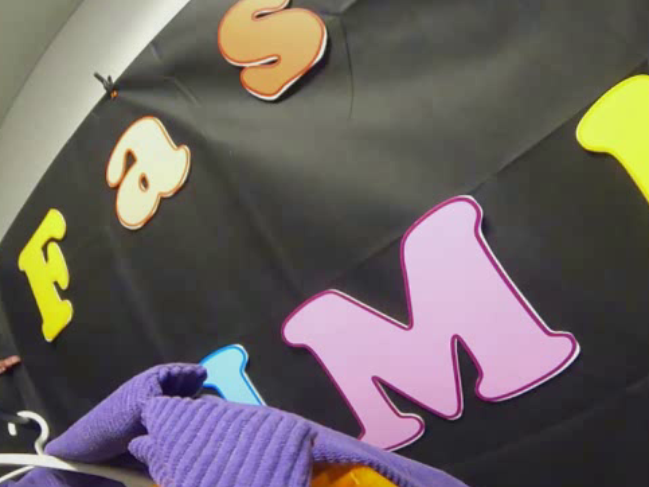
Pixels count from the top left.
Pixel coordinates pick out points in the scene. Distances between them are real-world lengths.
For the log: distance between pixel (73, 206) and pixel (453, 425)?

roughly 36.3 inches

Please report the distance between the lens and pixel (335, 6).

It's 24.0 inches away.

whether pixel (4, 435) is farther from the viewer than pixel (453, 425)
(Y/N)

Y

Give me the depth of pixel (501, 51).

The camera is 19.3 inches from pixel (501, 51).

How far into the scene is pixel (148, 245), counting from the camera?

Approximately 29.4 inches.

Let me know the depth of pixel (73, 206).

It's about 34.5 inches away.

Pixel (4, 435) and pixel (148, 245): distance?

28.3 inches

